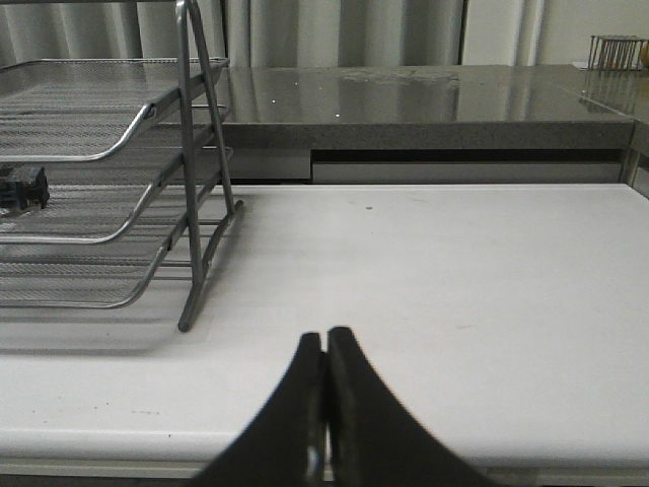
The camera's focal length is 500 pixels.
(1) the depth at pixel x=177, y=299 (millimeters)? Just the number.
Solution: 482
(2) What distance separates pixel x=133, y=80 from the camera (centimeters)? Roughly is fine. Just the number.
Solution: 65
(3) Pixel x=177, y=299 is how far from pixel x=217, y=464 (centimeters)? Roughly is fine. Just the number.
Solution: 44
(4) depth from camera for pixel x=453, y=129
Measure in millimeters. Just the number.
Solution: 707
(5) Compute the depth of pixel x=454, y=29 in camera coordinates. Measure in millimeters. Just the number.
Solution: 1219
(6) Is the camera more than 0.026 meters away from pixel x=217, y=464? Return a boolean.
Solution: true
